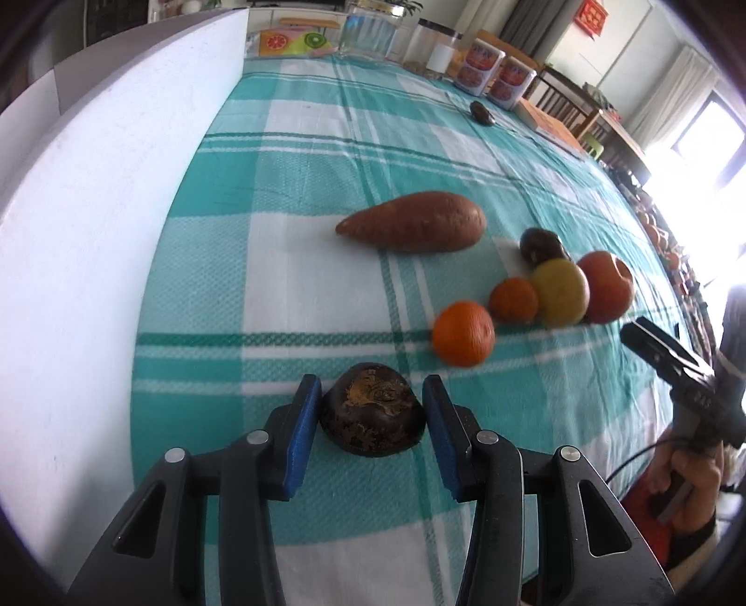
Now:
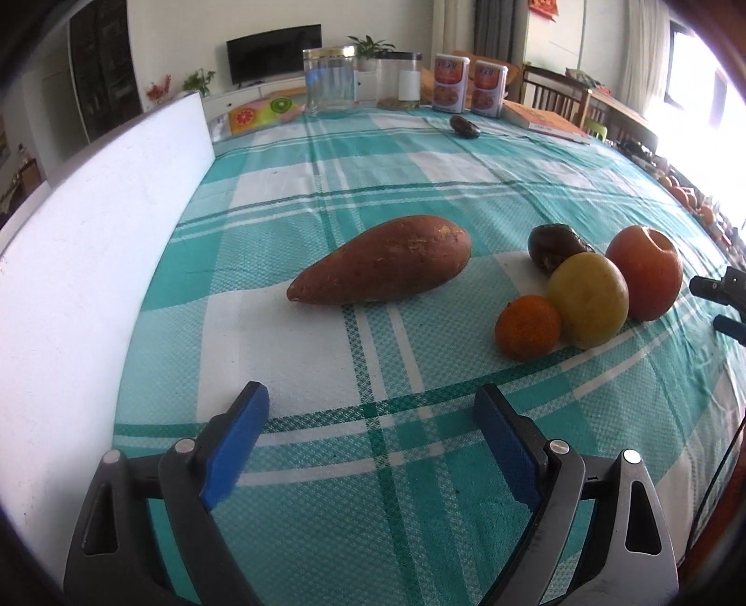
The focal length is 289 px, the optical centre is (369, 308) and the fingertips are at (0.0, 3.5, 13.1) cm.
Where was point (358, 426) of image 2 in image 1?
[389, 348]
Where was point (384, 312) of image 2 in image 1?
[410, 261]
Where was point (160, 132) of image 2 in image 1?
[214, 39]
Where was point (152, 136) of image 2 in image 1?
[208, 42]
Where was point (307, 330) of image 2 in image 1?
[349, 263]
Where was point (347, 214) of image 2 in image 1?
[379, 167]
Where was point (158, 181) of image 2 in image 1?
[201, 87]
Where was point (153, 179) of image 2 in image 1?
[199, 84]
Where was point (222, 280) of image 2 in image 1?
[264, 200]
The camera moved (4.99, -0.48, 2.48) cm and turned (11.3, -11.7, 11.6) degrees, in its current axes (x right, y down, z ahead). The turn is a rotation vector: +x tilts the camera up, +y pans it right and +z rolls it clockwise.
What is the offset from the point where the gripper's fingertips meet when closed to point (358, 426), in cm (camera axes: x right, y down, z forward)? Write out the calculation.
In image 1: (389, 348)
Lens distortion: small
Without the rotation = (389, 348) rotated by (-11.3, 11.7, -11.6) degrees = (467, 399)
Disparity in x = 467 - 358 = 109 px
Pixels from centre = 467 - 369 = 98 px
Depth = (focal length × move right - pixels from centre × move ahead) / disparity = (289 × 4.99 - 98 × 2.48) / 109 = (1442.11 - 243.04) / 109 = 1199.07 / 109 = 11.0 cm
Right of the camera ≈ -0.4 cm
Down from the camera ≈ 4.8 cm
From the fingertips = (right, down, depth) - fingertips = (-0.4, 4.8, 11.0) - (0.0, 3.5, 13.1) = (-0.4, 1.3, -2.1) cm
Between the fingers? yes
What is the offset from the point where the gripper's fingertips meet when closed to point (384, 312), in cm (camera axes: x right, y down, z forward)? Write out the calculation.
In image 1: (410, 261)
Lens distortion: small
Without the rotation = (410, 261) rotated by (-11.3, 11.7, -11.6) degrees = (466, 304)
Disparity in x = 466 - 384 = 82 px
Pixels from centre = 466 - 369 = 97 px
Depth = (focal length × move right - pixels from centre × move ahead) / disparity = (289 × 4.99 - 97 × 2.48) / 82 = (1442.11 - 240.56) / 82 = 1201.55 / 82 = 14.7 cm
Right of the camera = (x - centre x) × depth / focal length = (384 - 369) × 14.7 / 289 = 0.8 cm
Down from the camera = (y - centre y) × depth / focal length = (312 - 308) × 14.7 / 289 = 0.2 cm
From the fingertips = (right, down, depth) - fingertips = (0.8, 0.2, 14.7) - (0.0, 3.5, 13.1) = (0.8, -3.3, 1.6) cm
Between the fingers? no
